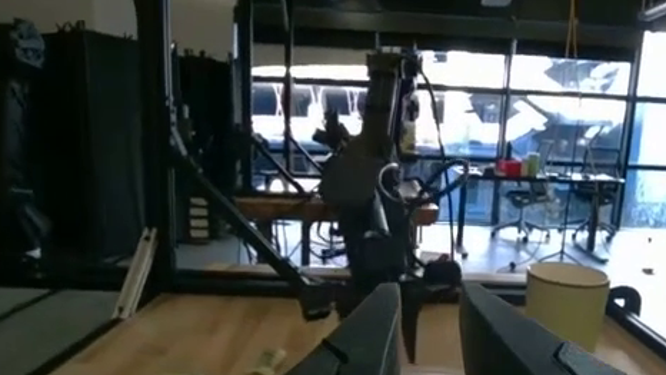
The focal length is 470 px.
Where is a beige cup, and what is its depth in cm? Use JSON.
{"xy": [565, 286], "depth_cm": 51.6}
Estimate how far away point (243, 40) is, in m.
3.076
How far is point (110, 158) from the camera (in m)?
3.049
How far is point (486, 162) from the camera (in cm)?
453.6
